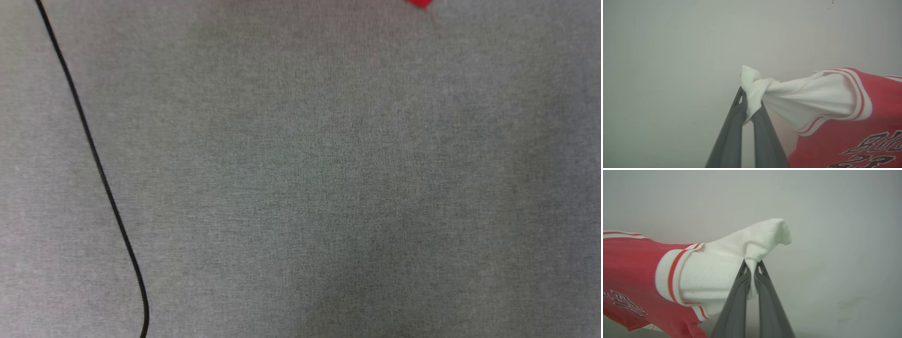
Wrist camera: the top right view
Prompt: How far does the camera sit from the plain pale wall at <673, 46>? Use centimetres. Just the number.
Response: 30.4

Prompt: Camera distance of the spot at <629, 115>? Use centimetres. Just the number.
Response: 36.7

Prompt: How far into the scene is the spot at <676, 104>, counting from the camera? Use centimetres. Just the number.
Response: 34.6

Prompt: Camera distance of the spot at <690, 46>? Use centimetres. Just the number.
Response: 30.9

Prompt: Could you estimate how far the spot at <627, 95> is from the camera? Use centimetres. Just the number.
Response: 34.4

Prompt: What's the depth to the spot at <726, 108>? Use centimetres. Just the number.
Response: 34.3

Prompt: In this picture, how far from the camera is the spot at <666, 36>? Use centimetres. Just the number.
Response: 30.5

